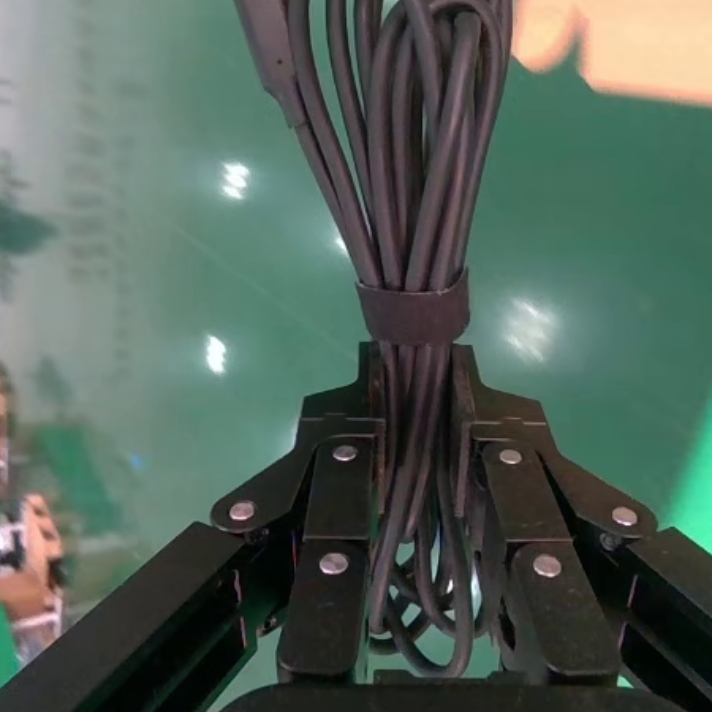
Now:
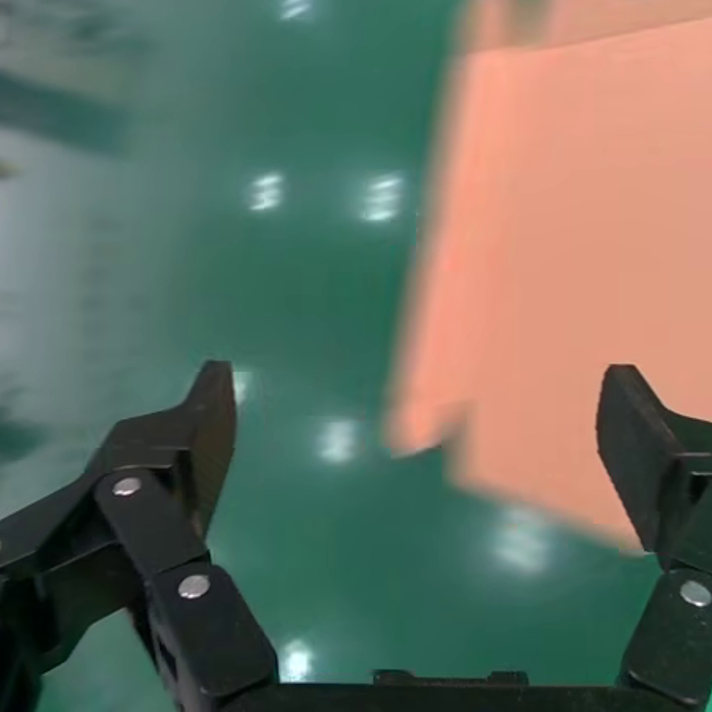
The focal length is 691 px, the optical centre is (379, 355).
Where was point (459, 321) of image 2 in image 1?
out of view
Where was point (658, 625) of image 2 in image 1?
on the gripper
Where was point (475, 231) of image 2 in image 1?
out of view
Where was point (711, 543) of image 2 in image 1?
on the gripper
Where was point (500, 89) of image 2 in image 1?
out of view
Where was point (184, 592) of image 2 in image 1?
on the gripper
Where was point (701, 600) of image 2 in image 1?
on the gripper
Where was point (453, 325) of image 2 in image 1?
out of view
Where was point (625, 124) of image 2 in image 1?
out of view
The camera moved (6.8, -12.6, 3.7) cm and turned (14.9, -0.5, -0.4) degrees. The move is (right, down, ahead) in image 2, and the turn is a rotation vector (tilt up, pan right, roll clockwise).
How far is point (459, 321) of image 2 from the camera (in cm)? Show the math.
In image 1: out of view, so can't triangulate
Estimated depth: about 39.8 cm
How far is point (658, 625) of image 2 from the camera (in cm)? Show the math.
In image 1: it moves with the camera, so can't triangulate
Estimated depth: about 8.2 cm
